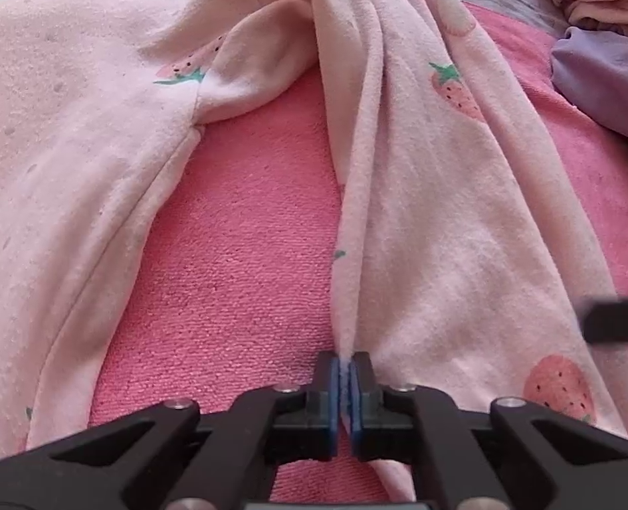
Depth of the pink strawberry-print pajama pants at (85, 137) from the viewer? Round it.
15 centimetres.

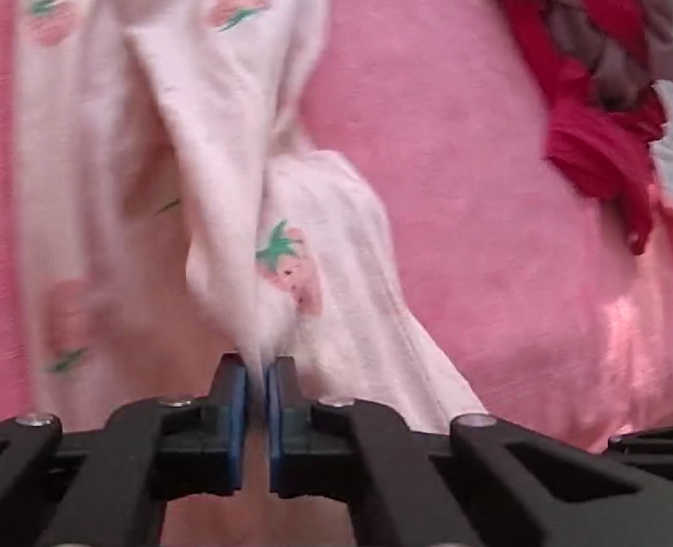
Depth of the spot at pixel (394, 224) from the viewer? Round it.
34 centimetres.

